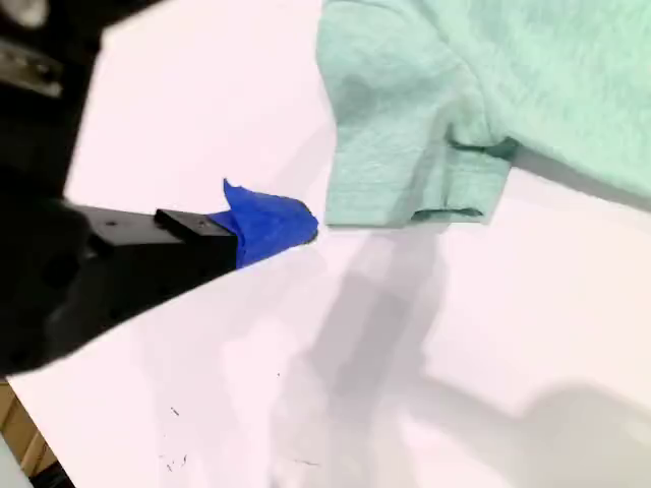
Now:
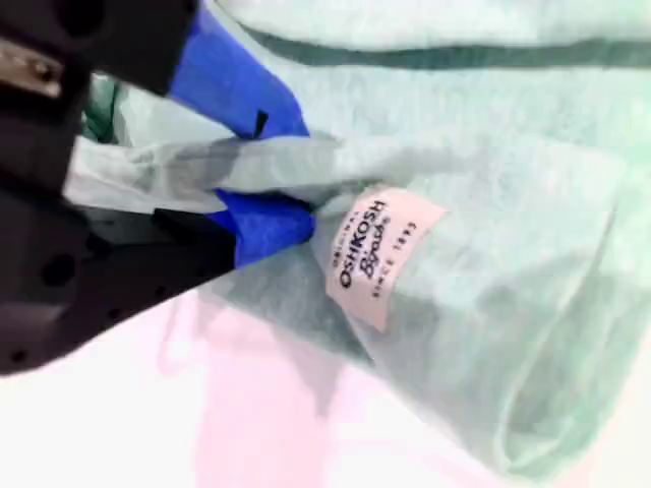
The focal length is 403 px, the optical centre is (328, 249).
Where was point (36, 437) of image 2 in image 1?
[332, 379]
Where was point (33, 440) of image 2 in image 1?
[323, 382]
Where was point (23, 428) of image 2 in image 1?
[299, 364]
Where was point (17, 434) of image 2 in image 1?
[280, 371]
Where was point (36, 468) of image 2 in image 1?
[325, 420]
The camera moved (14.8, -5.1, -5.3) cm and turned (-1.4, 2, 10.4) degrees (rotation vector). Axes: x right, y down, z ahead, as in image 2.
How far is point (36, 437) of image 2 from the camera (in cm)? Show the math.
In image 1: (332, 379)
Lens distortion: small
Without the rotation = (332, 379) rotated by (1.4, -2, -10.4) degrees = (340, 367)
Disparity in x = 340 − 36 = 304 px
Pixels from centre = 340 − 328 = 12 px
Depth = (focal length × move right − pixels from centre × move ahead) / disparity = (403 × 14.8 − 12 × (-5.3)) / 304 = (5964.4 − (-63.6)) / 304 = 6028 / 304 = 19.8 cm
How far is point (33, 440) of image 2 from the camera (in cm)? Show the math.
In image 1: (323, 382)
Lens distortion: small
Without the rotation = (323, 382) rotated by (1.4, -2, -10.4) degrees = (332, 371)
Disparity in x = 332 − 33 = 299 px
Pixels from centre = 332 − 328 = 4 px
Depth = (focal length × move right − pixels from centre × move ahead) / disparity = (403 × 14.8 − 4 × (-5.3)) / 299 = (5964.4 − (-21.2)) / 299 = 5985.6 / 299 = 20.0 cm
